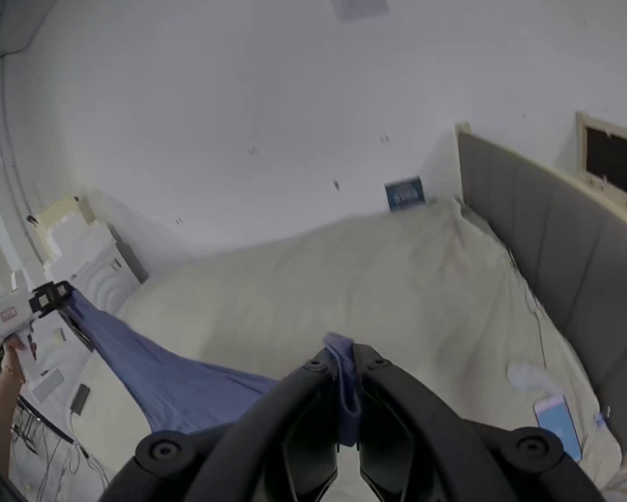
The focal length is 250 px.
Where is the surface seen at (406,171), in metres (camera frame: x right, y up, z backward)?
(0.429, 0.374, -1.082)

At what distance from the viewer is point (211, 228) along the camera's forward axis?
141.0cm

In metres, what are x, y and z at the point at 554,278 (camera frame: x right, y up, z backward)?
(0.526, -0.070, -0.379)

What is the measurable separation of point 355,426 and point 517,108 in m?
1.395

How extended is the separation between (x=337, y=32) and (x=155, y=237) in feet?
5.248

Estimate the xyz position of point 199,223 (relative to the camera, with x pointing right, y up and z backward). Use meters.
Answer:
(-0.681, 0.155, -1.404)

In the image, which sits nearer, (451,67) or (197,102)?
(451,67)

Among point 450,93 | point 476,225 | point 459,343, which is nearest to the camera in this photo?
point 459,343

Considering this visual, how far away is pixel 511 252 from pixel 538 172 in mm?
276

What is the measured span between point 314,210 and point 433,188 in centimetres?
60.4

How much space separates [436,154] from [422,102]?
0.837 feet

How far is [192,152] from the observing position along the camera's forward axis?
117.6 cm

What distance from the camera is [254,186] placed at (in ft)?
4.057

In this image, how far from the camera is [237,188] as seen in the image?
1.255 metres

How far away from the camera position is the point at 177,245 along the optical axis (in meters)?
1.527

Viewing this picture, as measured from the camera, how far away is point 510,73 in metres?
0.710

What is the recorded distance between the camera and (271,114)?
1.033 m

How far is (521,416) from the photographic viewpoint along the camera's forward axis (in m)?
0.291

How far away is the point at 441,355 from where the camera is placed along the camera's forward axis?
483 millimetres

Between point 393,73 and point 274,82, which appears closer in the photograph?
point 393,73

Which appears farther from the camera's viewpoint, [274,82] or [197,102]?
[197,102]

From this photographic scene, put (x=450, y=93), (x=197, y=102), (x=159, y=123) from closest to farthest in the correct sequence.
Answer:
(x=450, y=93), (x=197, y=102), (x=159, y=123)

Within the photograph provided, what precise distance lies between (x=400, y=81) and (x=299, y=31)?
49.6 cm
